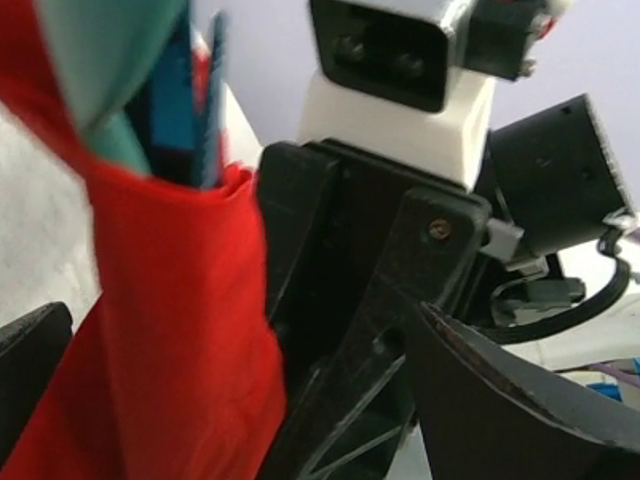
What's the camera depth reading for the spot at pixel 358,133? -> Its depth is about 20.3 centimetres.
please estimate depth for the spot at pixel 629,53 -> That's 68.0 centimetres.
From where this photo was taken, how far away is the spot at pixel 315,322? -> Approximately 19.3 centimetres.
Please report the distance between the lens and the spot at pixel 299,458. -> It's 15.8 centimetres away.
